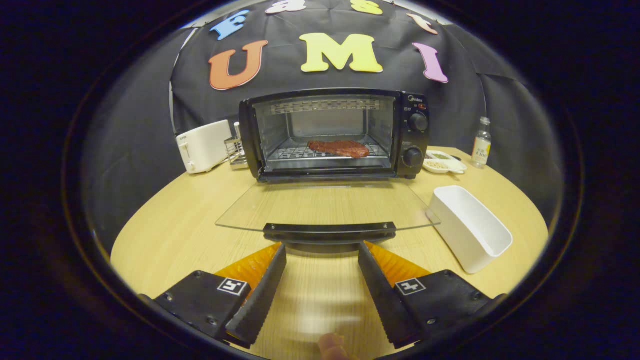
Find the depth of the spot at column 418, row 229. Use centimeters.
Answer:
Maybe 19.1 centimeters.
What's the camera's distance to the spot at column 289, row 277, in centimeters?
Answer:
Estimated at 14.4 centimeters.
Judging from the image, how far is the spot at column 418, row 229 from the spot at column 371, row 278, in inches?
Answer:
Roughly 5.4 inches in a straight line.
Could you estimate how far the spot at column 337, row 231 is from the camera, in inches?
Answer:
The camera is 5.6 inches from the spot at column 337, row 231.
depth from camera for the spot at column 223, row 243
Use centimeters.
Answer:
18.7 centimeters, roughly.
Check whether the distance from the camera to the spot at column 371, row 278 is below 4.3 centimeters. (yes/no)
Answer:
No
